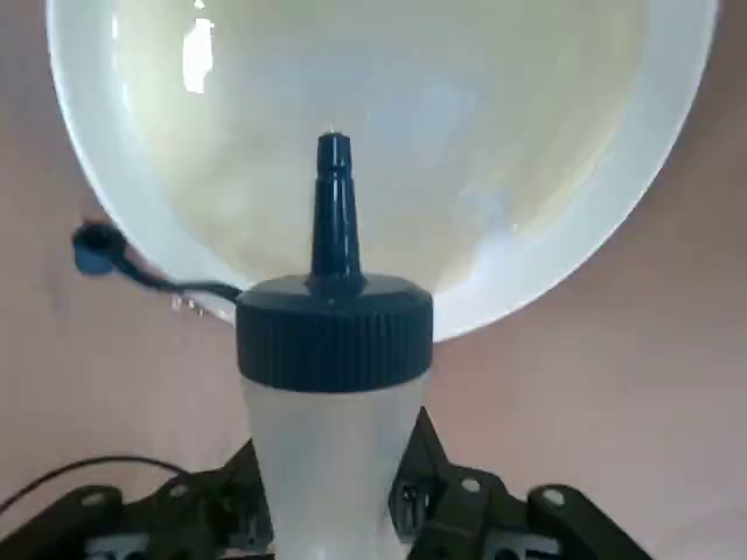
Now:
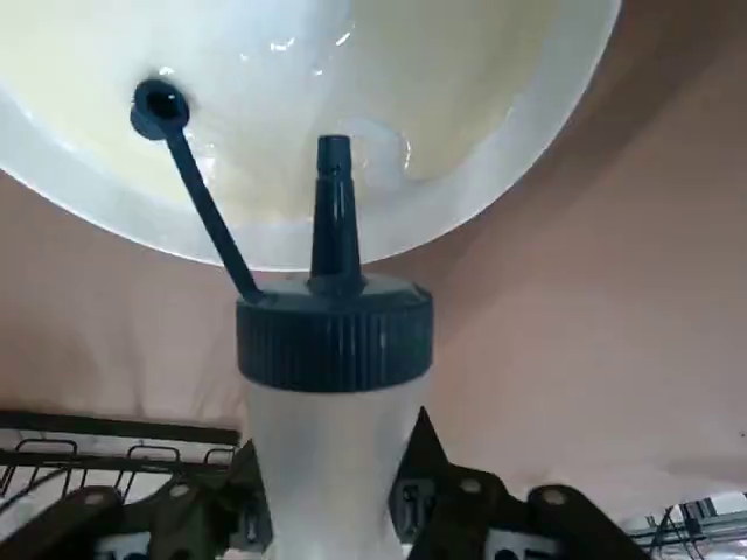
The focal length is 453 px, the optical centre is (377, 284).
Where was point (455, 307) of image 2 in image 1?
[546, 362]
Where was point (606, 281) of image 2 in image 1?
[683, 311]
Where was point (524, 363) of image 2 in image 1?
[610, 412]
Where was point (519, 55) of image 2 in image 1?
[612, 120]
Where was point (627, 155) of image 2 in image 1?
[693, 191]
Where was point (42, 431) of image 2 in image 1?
out of view
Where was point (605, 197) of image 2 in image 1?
[676, 231]
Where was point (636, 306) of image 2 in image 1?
[712, 331]
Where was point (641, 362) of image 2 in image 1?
[722, 390]
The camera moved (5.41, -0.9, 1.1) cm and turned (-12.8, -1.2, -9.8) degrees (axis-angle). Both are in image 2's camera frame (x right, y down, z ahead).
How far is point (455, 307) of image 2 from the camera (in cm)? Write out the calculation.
Same point in image 1: (546, 362)
Lens distortion: small
Without the rotation = (546, 362) rotated by (12.8, 1.2, 9.8) degrees = (546, 289)
Shift in x = 546 - 455 = 91 px
Pixels from centre = 546 - 377 = 169 px
Depth = (focal length * move right - pixels from centre * move ahead) / shift = (453 * 5.41 - 169 * 1.1) / 91 = (2450.73 - 185.9) / 91 = 2264.83 / 91 = 24.9 cm
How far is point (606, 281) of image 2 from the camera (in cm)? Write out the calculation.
Same point in image 1: (683, 311)
Lens distortion: small
Without the rotation = (683, 311) rotated by (12.8, 1.2, 9.8) degrees = (696, 263)
Shift in x = 696 - 606 = 90 px
Pixels from centre = 696 - 377 = 319 px
Depth = (focal length * move right - pixels from centre * move ahead) / shift = (453 * 5.41 - 319 * 1.1) / 90 = (2450.73 - 350.9) / 90 = 2099.83 / 90 = 23.3 cm
